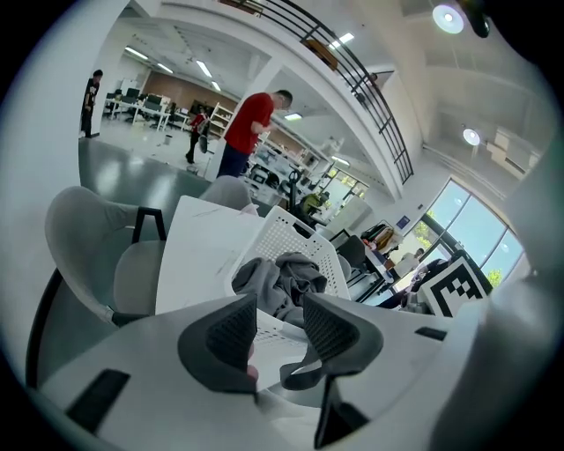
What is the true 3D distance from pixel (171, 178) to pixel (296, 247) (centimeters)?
Approximately 267.7 centimeters.
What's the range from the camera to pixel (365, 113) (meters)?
Looks like 1.990 meters.
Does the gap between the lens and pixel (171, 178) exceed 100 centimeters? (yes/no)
yes
